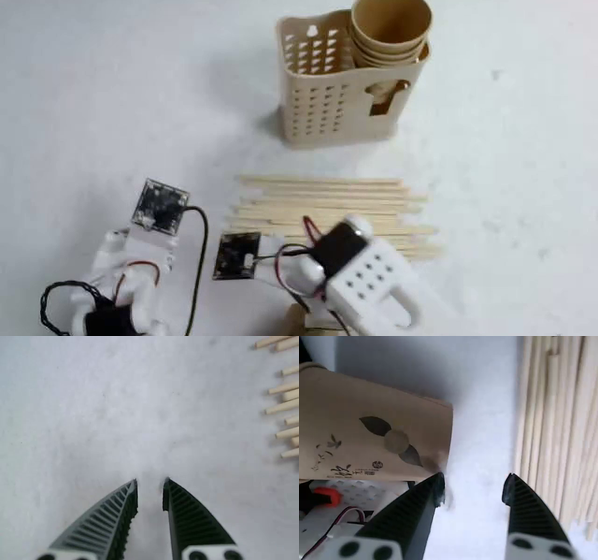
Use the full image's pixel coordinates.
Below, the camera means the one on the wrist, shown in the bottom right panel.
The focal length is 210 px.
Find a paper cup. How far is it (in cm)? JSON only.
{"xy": [369, 429], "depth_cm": 11.2}
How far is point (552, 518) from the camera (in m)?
0.091
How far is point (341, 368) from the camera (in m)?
0.150
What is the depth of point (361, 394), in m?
0.113
